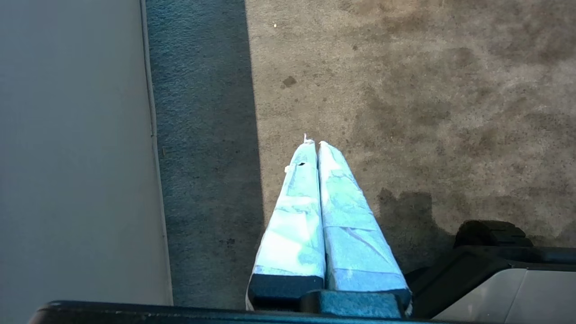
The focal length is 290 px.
the point at (436, 19) distance from lens (centimetres) = 54.1
the point at (558, 91) camera depth (centimetres) = 53.9
d(the point at (178, 28), the point at (63, 130)) (centimetres) = 40.4
camera depth of the point at (63, 130) (centimetres) = 23.0
depth at the point at (454, 68) (centimetres) = 54.4
the point at (178, 28) z-depth (centimetres) = 55.7
